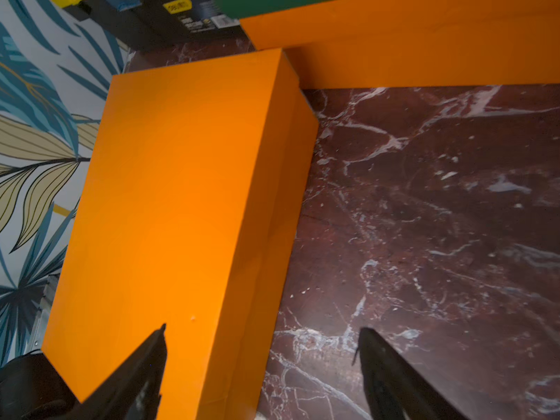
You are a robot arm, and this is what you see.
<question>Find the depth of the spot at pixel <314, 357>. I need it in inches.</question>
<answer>I'd say 10.0in.</answer>
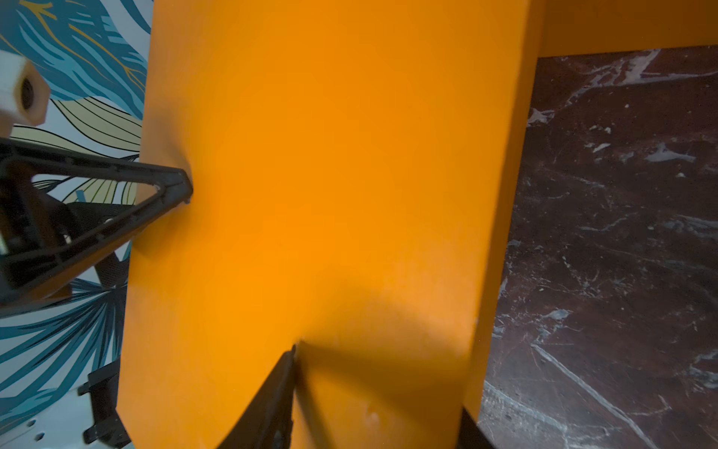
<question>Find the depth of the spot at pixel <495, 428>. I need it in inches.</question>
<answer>I'd say 8.9in.</answer>
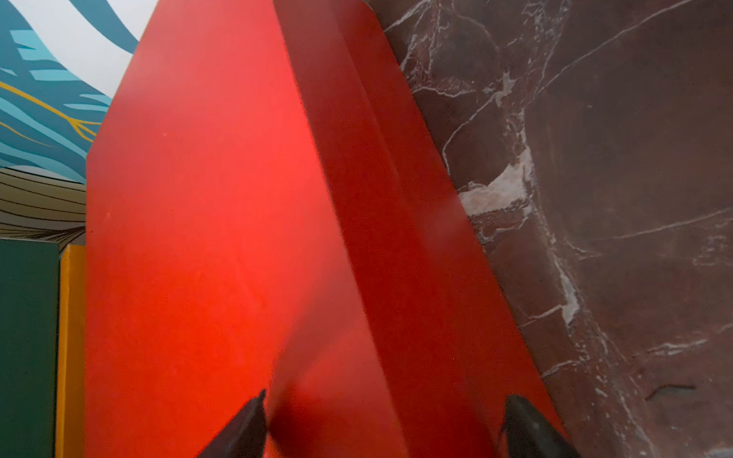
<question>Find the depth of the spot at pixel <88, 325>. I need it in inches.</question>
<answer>I'd say 9.3in.</answer>
